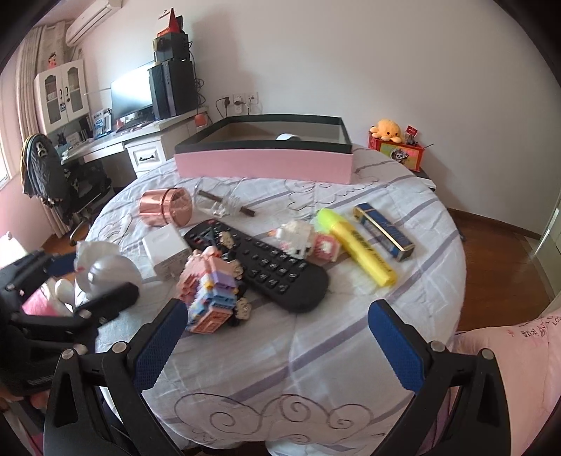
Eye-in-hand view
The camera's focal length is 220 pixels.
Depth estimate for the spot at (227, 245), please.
17.4 cm from the camera.
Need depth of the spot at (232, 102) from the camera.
It's 122.4 cm away.
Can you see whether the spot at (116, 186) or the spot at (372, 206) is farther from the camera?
The spot at (116, 186).
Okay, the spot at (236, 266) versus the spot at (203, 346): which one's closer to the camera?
The spot at (203, 346) is the nearer one.
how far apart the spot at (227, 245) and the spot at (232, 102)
Around 142.7 cm.
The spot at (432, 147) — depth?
That's 112.4 cm.
